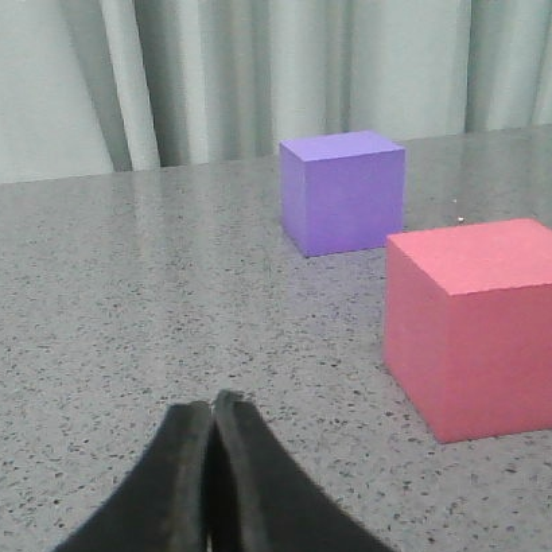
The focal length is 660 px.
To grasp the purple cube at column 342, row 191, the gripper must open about 3.3 inches.
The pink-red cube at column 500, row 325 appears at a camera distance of 8.6 inches.
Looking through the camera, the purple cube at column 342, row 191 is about 15.2 inches away.
